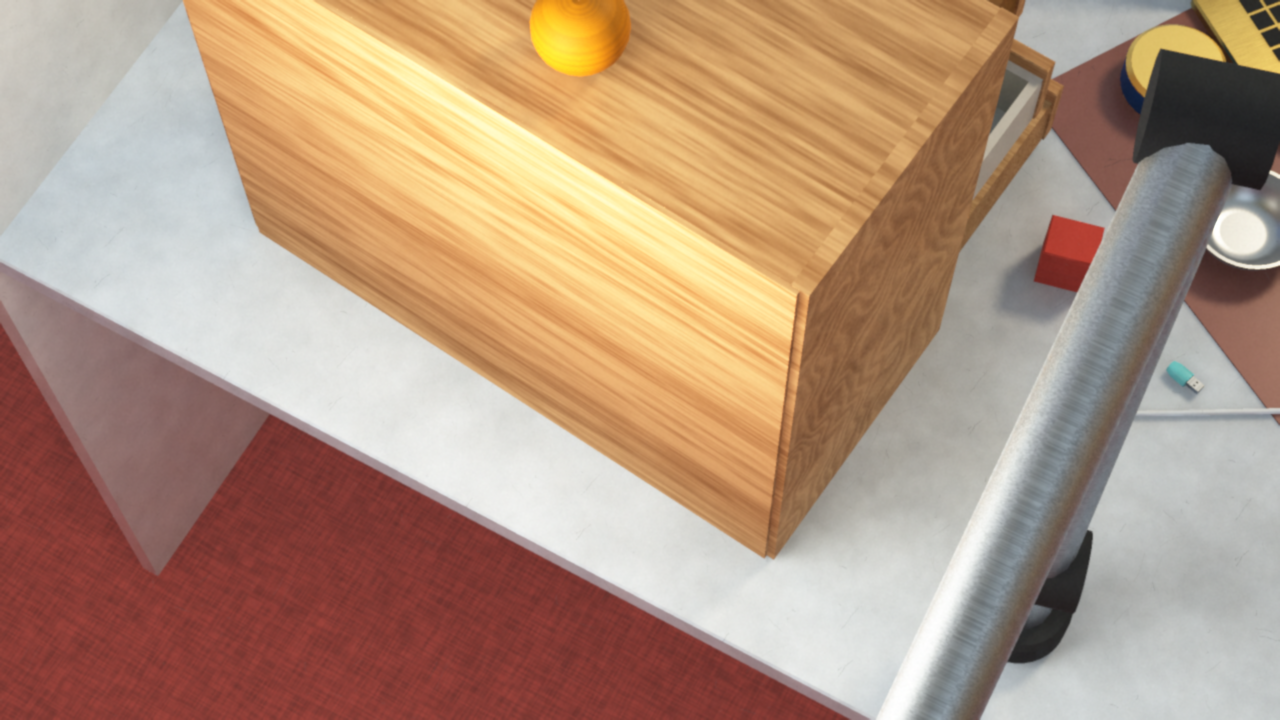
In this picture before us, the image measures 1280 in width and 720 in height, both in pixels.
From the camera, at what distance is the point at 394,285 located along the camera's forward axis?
1766 mm

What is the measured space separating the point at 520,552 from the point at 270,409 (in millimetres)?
758

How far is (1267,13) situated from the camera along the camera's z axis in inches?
76.31

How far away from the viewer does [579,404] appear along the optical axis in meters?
1.721

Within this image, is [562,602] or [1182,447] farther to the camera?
[562,602]

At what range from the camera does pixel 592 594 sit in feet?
8.237

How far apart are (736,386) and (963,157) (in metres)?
0.218

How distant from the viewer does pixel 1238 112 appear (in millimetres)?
1128

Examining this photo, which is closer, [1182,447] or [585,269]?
[585,269]

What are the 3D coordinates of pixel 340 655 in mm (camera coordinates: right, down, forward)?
(-330, 326, 2481)

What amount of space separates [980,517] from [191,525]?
156.9cm

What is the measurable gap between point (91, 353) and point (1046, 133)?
90.7 centimetres

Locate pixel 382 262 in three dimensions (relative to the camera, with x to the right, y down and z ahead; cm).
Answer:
(-19.9, -7.5, 174.1)

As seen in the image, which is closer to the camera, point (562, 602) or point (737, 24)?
point (737, 24)

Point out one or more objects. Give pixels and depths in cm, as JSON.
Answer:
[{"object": "plug", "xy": [1184, 377], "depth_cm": 179.2}]

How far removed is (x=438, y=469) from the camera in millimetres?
1774

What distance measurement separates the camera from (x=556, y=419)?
1780 millimetres

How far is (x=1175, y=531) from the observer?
1.747 meters
